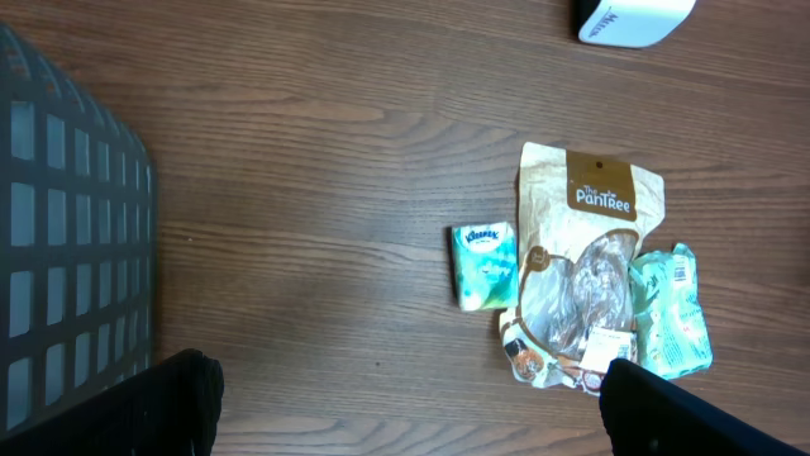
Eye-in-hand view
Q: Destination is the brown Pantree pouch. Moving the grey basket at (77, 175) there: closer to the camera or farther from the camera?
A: farther
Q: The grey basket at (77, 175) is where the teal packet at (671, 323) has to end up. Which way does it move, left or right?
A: left
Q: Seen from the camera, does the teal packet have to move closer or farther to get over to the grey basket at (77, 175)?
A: closer
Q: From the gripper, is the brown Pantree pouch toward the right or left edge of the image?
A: right
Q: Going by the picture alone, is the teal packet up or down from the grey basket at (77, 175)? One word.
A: down
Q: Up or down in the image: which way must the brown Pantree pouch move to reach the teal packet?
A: down
